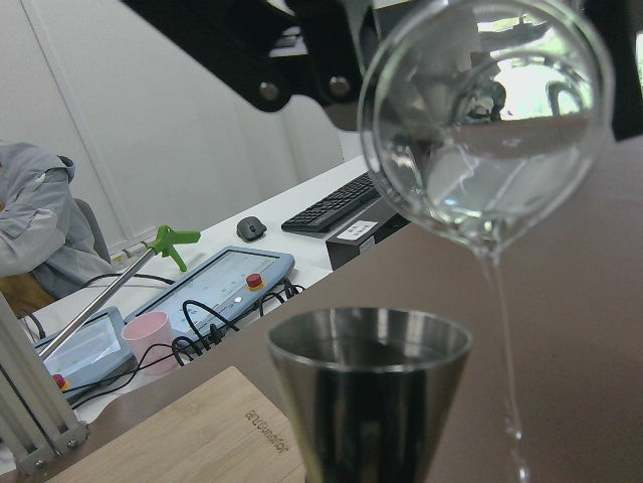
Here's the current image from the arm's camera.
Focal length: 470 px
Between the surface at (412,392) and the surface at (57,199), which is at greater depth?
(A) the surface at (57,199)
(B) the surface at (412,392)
(A)
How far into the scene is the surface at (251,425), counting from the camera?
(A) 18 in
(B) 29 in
(A)
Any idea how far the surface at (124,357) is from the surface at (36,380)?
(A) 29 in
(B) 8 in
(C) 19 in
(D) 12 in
(D)
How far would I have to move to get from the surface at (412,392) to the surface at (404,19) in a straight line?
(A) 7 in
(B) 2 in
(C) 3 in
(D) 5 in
(C)
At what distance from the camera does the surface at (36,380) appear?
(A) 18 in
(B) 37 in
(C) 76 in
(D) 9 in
(A)
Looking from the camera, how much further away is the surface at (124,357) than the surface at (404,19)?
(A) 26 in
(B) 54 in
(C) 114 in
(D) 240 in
(A)
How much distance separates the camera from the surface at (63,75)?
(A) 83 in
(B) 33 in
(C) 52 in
(A)
